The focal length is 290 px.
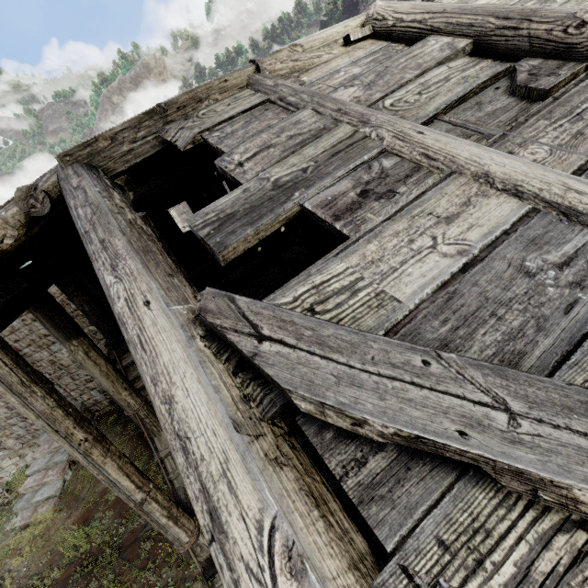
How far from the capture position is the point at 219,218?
2422mm

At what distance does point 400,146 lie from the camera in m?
2.50

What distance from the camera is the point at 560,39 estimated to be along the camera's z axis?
284 cm

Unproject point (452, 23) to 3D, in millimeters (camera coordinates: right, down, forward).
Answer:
(1860, -3176, 3451)

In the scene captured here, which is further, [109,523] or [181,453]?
[109,523]

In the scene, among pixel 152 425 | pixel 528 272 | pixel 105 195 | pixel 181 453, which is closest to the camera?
pixel 181 453

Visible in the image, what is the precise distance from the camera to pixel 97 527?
1195cm

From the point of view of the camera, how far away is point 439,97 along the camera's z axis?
2.85 metres

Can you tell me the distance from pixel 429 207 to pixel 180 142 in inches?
109

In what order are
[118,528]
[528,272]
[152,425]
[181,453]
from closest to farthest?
[181,453]
[528,272]
[152,425]
[118,528]

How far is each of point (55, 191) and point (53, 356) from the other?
53.5 ft

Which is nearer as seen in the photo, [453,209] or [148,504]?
[453,209]

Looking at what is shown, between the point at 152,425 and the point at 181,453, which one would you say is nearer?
the point at 181,453

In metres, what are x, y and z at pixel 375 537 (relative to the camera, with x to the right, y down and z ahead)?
(0.50, 1.50, 1.81)

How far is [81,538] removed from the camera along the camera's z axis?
12.0 meters

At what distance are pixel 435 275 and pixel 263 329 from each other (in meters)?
1.06

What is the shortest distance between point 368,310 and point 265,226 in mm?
1108

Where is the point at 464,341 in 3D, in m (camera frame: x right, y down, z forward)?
(0.85, 0.24, 1.47)

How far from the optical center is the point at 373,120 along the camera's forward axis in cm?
268

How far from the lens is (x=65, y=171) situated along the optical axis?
319 centimetres

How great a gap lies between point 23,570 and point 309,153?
1835 centimetres

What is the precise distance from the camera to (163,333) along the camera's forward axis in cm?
170

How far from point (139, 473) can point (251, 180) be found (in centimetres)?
485
